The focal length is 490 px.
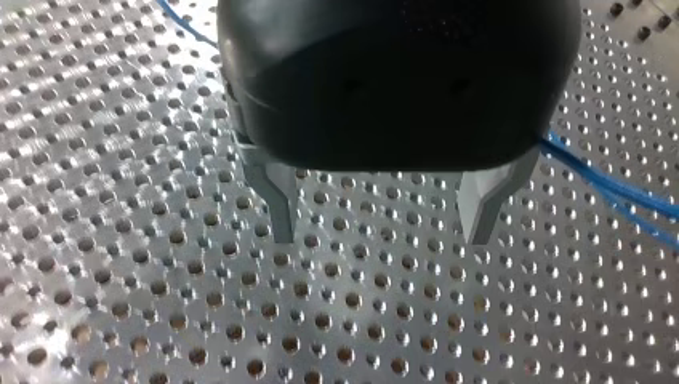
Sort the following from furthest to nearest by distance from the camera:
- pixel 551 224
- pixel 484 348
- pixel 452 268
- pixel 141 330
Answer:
pixel 551 224 → pixel 452 268 → pixel 484 348 → pixel 141 330

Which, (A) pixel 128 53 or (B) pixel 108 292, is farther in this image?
(A) pixel 128 53

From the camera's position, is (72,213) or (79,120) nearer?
(72,213)

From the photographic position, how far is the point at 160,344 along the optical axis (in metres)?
0.237

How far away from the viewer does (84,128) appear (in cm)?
28.4

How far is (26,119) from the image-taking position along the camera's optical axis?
0.281 meters

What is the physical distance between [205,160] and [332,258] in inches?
3.73

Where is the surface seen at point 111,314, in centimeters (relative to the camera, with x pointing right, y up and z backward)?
(-11.5, -5.3, -24.0)

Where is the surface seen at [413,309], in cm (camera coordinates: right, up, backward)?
(3.7, -5.6, -26.4)

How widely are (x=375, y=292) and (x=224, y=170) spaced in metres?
0.113

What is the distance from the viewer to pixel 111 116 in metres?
0.291

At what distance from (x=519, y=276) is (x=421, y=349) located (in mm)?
76

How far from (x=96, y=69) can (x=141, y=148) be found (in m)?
0.066

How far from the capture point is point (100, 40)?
31.5cm

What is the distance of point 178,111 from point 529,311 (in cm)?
23.8

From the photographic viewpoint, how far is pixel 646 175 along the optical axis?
1.097ft

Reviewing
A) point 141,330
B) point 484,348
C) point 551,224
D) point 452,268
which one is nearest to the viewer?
point 141,330

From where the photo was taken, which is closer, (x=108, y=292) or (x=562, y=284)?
(x=108, y=292)

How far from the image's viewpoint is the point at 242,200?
0.917 feet

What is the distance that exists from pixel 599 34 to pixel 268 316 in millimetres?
344

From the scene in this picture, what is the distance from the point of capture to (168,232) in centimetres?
26.3

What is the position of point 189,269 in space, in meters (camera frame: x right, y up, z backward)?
(-0.082, -0.033, -0.256)

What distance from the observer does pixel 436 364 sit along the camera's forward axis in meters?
0.253
